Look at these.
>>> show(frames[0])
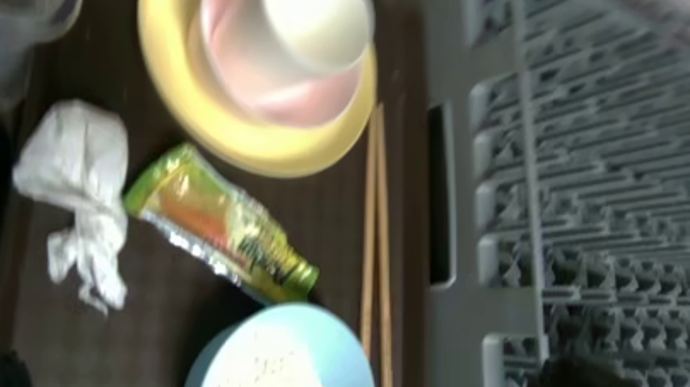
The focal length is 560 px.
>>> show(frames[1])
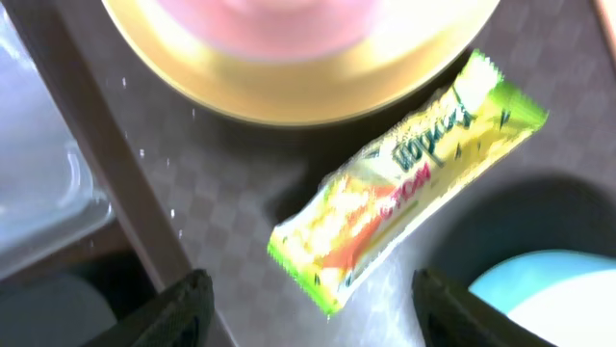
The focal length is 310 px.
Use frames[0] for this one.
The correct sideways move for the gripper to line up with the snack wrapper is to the left.
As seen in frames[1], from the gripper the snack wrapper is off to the right.
